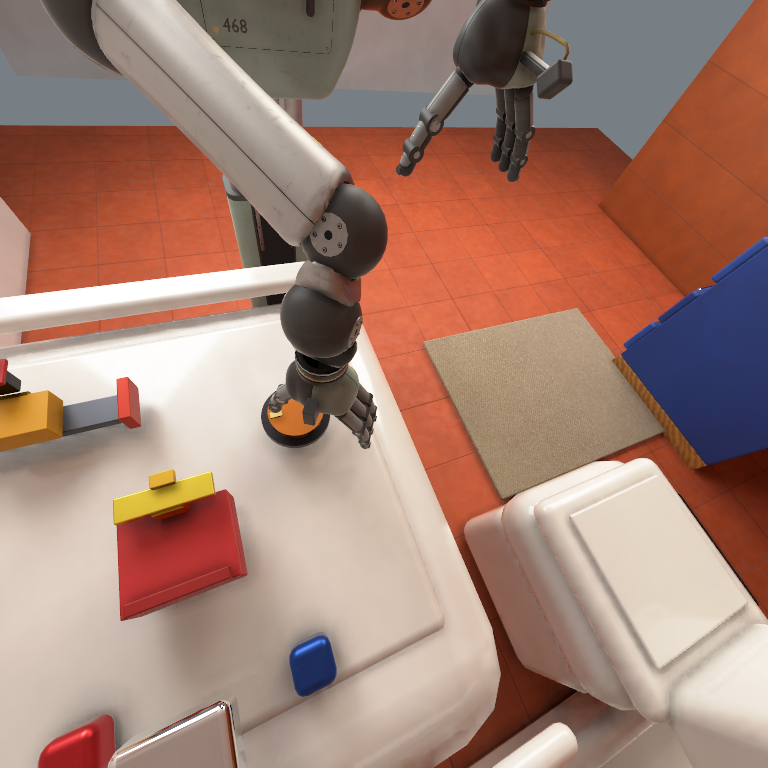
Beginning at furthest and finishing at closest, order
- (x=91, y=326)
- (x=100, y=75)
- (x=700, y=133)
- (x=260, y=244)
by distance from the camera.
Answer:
(x=100, y=75) > (x=700, y=133) > (x=91, y=326) > (x=260, y=244)

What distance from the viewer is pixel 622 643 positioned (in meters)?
0.83

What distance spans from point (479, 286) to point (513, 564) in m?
1.73

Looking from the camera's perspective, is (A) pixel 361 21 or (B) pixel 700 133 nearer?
(B) pixel 700 133

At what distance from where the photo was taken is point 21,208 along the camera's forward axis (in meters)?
1.97

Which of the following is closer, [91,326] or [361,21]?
[91,326]

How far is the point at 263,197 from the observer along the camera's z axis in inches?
10.59

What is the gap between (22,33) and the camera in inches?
94.85

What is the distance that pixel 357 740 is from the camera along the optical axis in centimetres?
48.9

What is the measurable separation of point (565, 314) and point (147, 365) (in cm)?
237.1

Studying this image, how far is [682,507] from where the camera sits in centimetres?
102.8

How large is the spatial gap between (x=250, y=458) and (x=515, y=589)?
1.06 metres

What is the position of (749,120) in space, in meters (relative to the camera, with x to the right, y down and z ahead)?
(2.279, -1.643, 2.152)

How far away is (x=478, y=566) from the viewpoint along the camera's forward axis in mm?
1414

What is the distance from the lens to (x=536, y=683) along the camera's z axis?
1304 millimetres

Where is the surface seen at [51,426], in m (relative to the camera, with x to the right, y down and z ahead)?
(-0.515, 0.066, 0.535)

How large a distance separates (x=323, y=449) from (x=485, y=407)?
133.7 cm

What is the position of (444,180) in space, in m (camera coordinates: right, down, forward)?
(0.506, -1.703, 2.889)

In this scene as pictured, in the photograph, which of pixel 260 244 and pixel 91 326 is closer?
pixel 260 244

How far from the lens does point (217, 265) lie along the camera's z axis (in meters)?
2.02

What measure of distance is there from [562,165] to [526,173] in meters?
0.52

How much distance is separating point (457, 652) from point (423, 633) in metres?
0.07

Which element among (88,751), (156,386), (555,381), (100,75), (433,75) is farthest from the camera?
(433,75)
